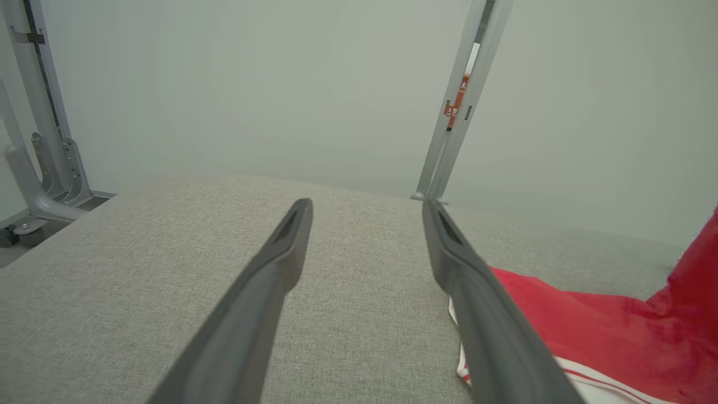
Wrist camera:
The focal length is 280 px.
depth at the spot at pixel (132, 154): 29 in
depth to the spot at pixel (254, 189): 16 in
the spot at pixel (280, 30) camera distance: 24 in
